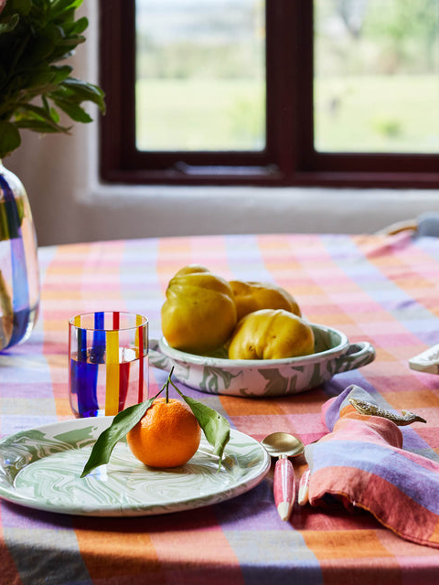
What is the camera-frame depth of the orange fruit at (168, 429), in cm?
174.5
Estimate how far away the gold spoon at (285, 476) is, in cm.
173.3
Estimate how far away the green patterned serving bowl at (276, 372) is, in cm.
196.5
